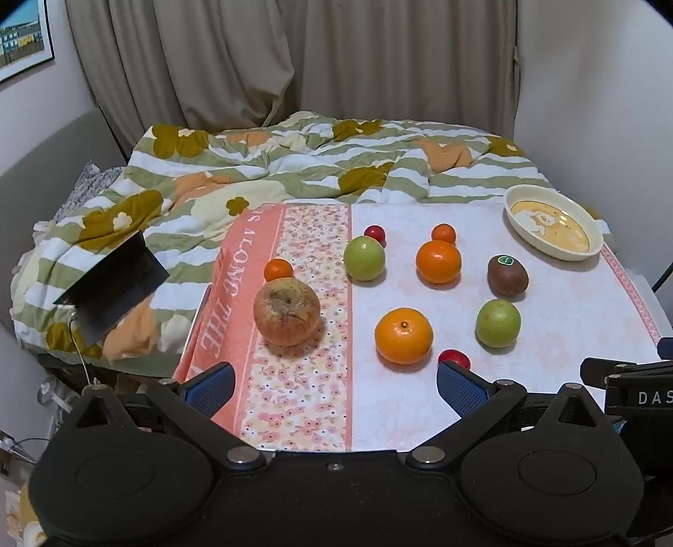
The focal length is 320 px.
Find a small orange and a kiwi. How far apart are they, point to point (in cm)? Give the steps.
Small orange: at (438, 259), depth ≈ 36.7 cm
Kiwi: at (508, 276), depth ≈ 34.5 cm
Offset across the image ≈ 9.0 cm
Depth offset = 36.7 − 34.5 = 2.2 cm
Distance = √(offset across the image² + depth offset²) = √(9.0² + 2.2²) = 9.3 cm
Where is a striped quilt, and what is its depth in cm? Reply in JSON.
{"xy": [185, 183], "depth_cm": 92.0}
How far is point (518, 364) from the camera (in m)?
0.303
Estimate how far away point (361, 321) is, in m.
0.360
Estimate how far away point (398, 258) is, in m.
0.426
